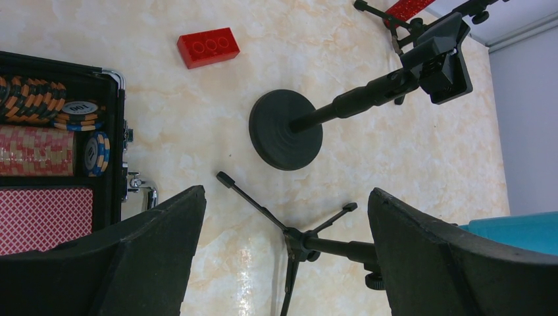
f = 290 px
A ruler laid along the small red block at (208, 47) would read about 6.6 cm.
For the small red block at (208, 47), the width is 3.5 cm.
